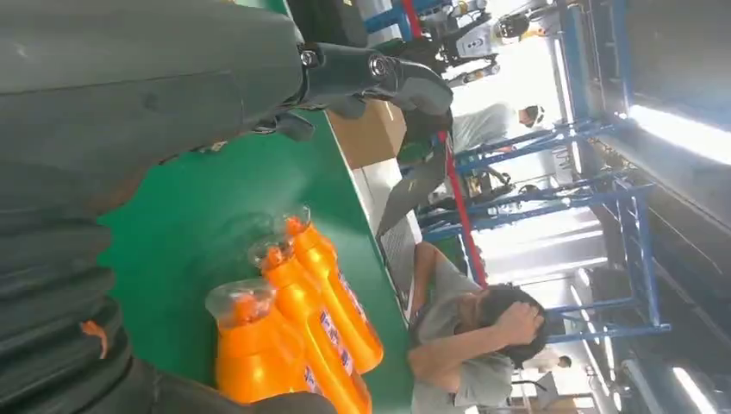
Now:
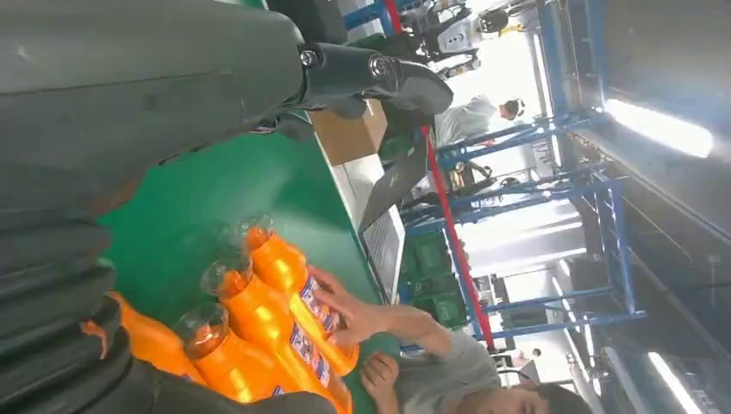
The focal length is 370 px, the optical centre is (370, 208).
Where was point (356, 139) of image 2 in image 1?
[376, 144]
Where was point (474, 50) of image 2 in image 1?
[493, 55]
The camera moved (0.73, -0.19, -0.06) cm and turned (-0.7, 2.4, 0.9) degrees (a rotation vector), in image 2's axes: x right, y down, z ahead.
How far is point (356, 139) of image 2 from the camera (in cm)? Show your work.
Same point in image 1: (376, 144)
Lens distortion: small
Without the rotation = (376, 144) rotated by (0.7, -2.4, -0.9) degrees = (359, 139)
Disparity in x = 359 − 356 = 3 px, too small to triangulate
Depth by eye ≈ 83.9 cm
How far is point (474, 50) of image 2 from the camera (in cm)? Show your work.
Same point in image 1: (493, 55)
Lens distortion: small
Without the rotation = (493, 55) rotated by (0.7, -2.4, -0.9) degrees = (474, 50)
Disparity in x = 474 − 474 = 0 px, too small to triangulate
Depth by eye ≈ 246.7 cm
